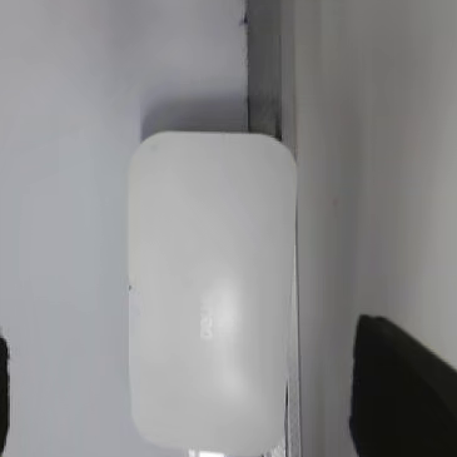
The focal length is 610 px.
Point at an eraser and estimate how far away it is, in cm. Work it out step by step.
Pixel: (212, 294)
Opposite edges: (206, 450), (213, 132)
Size in pixels = √((213 - 206)² + (450 - 132)²) = 318 px
Physical size ≈ 13.2 cm
Distance = focal length · physical size / size in pixels = 610 · 13.2 / 318 = 25.3 cm
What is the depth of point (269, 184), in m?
0.231
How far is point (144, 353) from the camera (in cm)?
25.3
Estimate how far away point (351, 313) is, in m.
0.269
